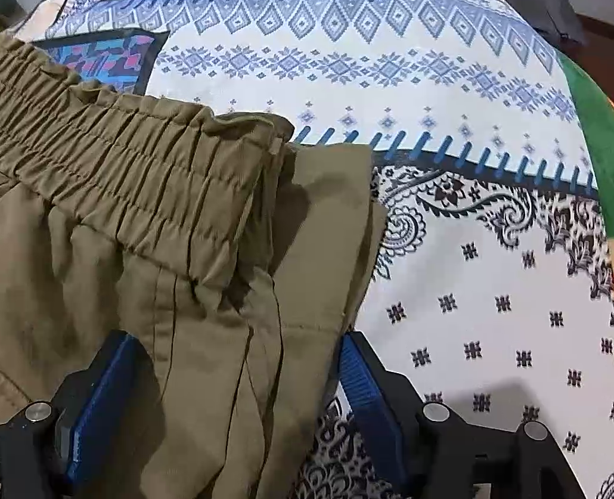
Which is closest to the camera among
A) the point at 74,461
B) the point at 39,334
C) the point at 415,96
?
the point at 74,461

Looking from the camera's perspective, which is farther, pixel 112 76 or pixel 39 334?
pixel 112 76

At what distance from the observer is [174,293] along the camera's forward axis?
109 mm

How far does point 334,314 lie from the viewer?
0.381 ft

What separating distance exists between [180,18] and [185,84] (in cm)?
5.5

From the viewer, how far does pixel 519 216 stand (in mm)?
128

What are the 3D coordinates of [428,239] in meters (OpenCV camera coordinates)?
(0.045, -0.003, 0.131)

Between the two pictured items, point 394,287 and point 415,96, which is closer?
point 394,287

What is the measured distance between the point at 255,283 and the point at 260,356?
0.078ft

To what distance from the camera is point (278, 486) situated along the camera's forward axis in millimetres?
95

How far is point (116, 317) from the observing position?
10.7cm

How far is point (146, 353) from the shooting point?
0.103 meters

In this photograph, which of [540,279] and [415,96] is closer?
[540,279]

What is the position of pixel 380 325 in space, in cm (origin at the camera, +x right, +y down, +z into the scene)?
(2.5, 2.5, 12.1)

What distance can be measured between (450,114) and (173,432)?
160 mm

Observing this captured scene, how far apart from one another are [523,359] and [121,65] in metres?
0.223

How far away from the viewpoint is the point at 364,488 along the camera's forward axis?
97 millimetres

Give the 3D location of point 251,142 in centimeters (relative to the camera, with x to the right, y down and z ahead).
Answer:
(-1.7, -3.4, 11.3)

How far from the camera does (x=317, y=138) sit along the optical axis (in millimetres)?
150

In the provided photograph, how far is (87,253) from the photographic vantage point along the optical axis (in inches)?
4.23

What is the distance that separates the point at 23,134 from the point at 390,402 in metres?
0.164

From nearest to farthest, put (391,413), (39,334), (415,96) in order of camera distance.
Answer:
1. (391,413)
2. (39,334)
3. (415,96)

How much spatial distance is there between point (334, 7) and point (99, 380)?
0.200 meters
